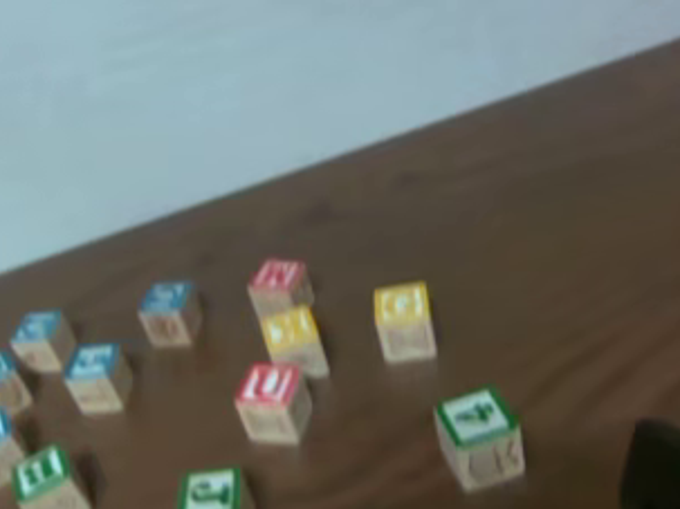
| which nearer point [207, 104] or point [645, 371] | point [645, 371] |
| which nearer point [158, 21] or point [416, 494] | point [416, 494] |
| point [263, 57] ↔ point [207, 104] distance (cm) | 6.0 |
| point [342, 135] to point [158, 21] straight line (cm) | 18.7 |
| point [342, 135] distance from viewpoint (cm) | 64.4 |
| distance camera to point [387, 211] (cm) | 56.3 |
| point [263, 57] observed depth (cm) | 58.9 |
